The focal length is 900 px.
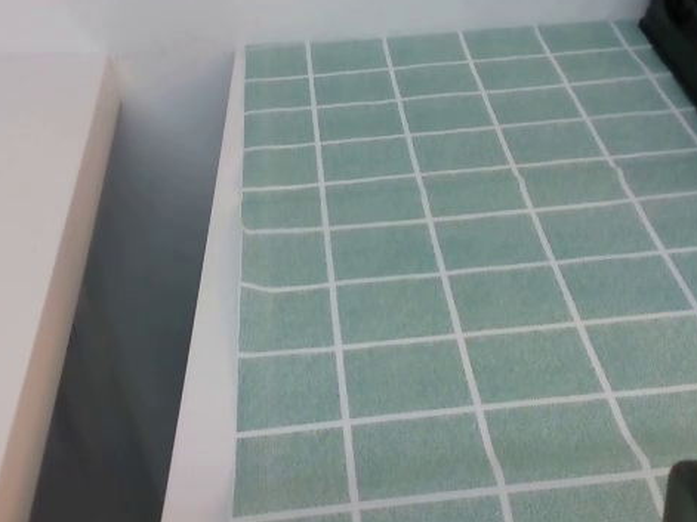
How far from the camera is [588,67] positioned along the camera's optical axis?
0.558 metres

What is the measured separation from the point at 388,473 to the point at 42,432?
14.7cm

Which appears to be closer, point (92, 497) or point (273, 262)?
point (273, 262)

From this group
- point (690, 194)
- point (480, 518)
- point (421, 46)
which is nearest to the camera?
point (480, 518)

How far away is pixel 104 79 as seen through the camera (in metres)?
0.575

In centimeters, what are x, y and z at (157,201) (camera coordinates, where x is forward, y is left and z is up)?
(65.0, 13.5, 4.2)

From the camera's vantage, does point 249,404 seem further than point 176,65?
No

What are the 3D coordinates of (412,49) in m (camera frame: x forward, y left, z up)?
(0.586, -0.041, 0.136)

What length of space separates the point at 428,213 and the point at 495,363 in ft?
0.358

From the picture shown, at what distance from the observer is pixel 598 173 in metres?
0.461

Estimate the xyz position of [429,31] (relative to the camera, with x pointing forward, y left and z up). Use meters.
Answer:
(0.595, -0.053, 0.150)

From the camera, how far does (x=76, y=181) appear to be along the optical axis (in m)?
0.479

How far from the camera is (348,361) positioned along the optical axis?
36.0 cm

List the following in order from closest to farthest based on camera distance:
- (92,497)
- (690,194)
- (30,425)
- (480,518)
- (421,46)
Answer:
(480,518)
(30,425)
(690,194)
(421,46)
(92,497)

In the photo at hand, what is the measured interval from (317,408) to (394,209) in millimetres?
138

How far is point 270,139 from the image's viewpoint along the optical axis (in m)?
0.506

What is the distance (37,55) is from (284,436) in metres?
0.369

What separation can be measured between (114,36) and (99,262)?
0.173 meters

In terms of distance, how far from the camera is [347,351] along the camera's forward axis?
1.199 feet

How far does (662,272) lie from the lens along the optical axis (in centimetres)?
39.3

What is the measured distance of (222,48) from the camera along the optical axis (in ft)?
1.944

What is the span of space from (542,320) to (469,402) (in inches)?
2.29
